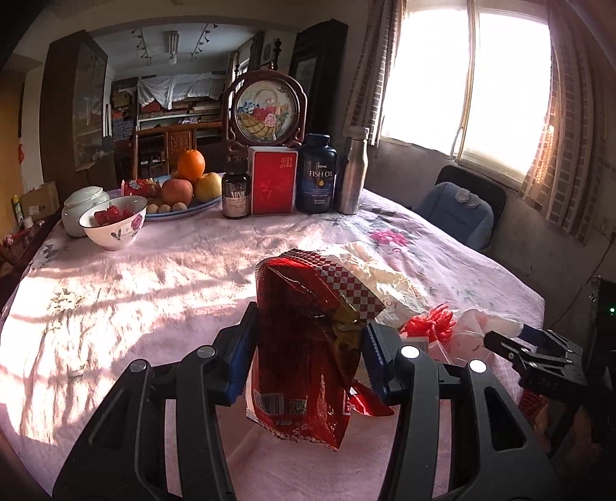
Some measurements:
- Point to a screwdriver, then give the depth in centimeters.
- Not in frame
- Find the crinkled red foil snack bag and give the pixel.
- column 304, row 347
